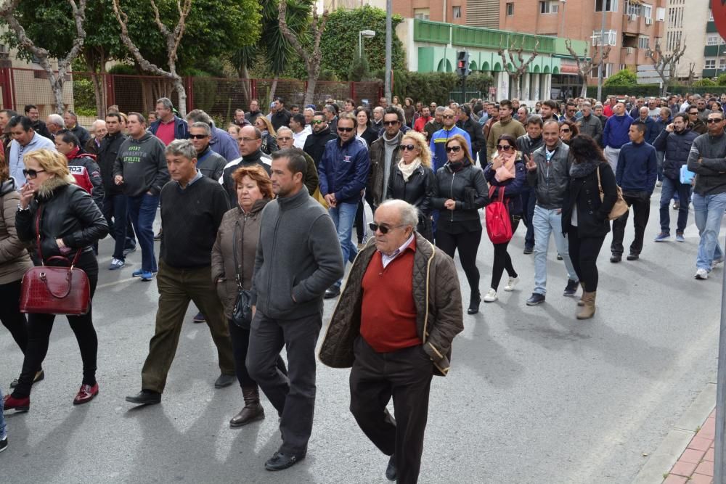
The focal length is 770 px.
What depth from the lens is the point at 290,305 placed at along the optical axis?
4418mm

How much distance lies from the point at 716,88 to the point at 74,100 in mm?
51752

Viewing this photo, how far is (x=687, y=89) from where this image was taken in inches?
2354

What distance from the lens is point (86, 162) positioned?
27.7 ft

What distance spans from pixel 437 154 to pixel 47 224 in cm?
711

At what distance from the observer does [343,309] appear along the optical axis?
4121 mm

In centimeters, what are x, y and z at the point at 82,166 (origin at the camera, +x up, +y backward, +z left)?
(79, -802, 292)

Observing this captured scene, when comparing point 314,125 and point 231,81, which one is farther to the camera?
point 231,81

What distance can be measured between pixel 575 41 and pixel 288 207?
63.1 metres

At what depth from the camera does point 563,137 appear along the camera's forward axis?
9250 mm

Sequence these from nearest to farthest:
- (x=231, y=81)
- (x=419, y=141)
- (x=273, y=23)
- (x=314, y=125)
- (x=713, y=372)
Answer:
(x=713, y=372), (x=419, y=141), (x=314, y=125), (x=231, y=81), (x=273, y=23)

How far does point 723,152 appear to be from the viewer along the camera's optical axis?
9.20m

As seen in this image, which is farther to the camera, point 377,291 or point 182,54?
point 182,54

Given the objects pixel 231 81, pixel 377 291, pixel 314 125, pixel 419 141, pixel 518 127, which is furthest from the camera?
pixel 231 81

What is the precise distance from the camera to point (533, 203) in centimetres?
1102

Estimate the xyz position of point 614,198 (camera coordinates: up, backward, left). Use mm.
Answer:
(427, -7543, -2465)

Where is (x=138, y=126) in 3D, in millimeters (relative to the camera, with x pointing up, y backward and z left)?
(1324, -8828, 2577)

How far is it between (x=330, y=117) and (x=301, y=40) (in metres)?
24.7

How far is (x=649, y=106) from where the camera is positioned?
84.7ft

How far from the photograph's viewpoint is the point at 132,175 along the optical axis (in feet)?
29.7

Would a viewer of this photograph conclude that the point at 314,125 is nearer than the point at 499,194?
No

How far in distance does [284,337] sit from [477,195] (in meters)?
3.37

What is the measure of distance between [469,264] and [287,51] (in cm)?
2852
